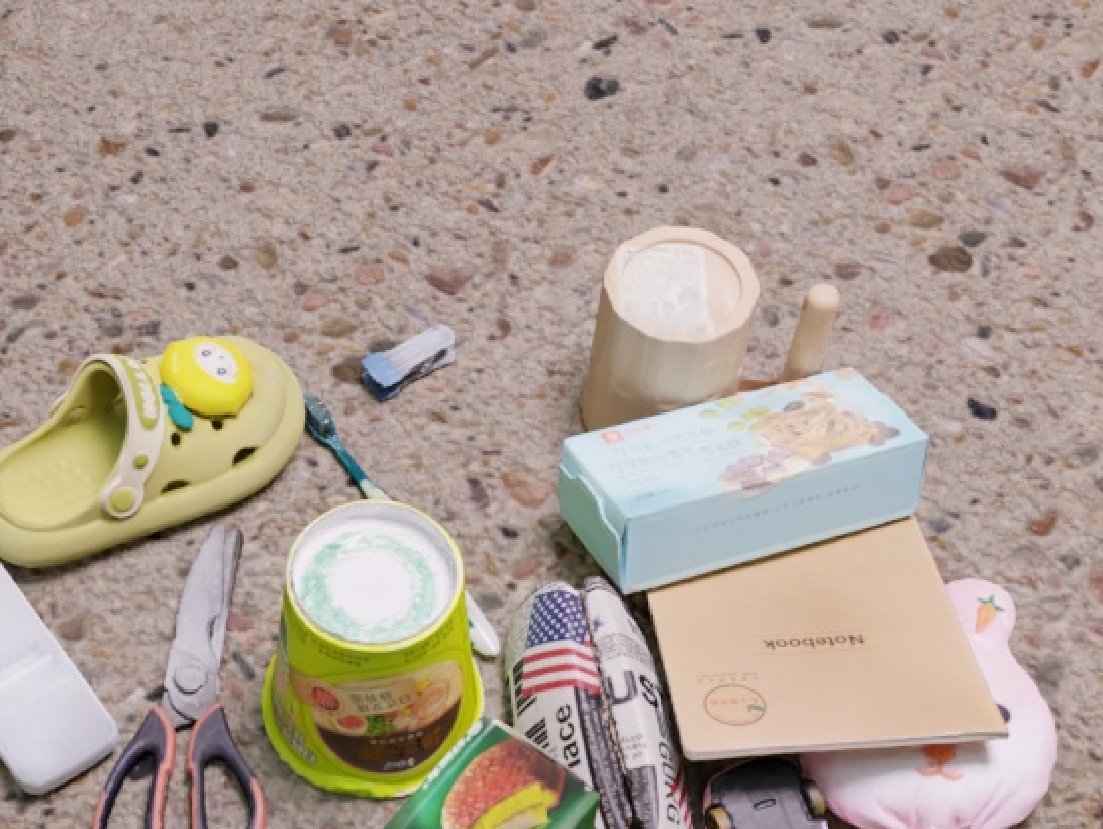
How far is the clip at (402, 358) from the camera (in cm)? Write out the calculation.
Endpoints: (364, 386), (454, 332)
Actual span ≈ 5.8 cm
Span in pixels = sqrt((454 - 364)^2 + (386 - 332)^2) = 105 px
Focal length ≈ 1850 px
Distance = focal length * actual span / span in pixels = 1850 * 5.8 / 105 = 102.2 cm
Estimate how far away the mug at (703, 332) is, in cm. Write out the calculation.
Endpoints: (586, 369), (841, 304)
Actual span ≈ 13.8 cm
Span in pixels = sqrt((841 - 586)^2 + (369 - 304)^2) = 263 px
Distance = focal length * actual span / span in pixels = 1850 * 13.8 / 263 = 97.1 cm
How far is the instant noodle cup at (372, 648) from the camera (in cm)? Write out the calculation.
Endpoints: (368, 499), (368, 798)
Actual span ≈ 14.1 cm
Span in pixels = 798 - 499 = 299 px
Distance = focal length * actual span / span in pixels = 1850 * 14.1 / 299 = 87.2 cm
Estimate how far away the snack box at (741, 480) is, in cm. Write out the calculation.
Endpoints: (569, 525), (929, 436)
Actual span ≈ 18.8 cm
Span in pixels = sqrt((929 - 569)^2 + (525 - 436)^2) = 371 px
Distance = focal length * actual span / span in pixels = 1850 * 18.8 / 371 = 93.7 cm
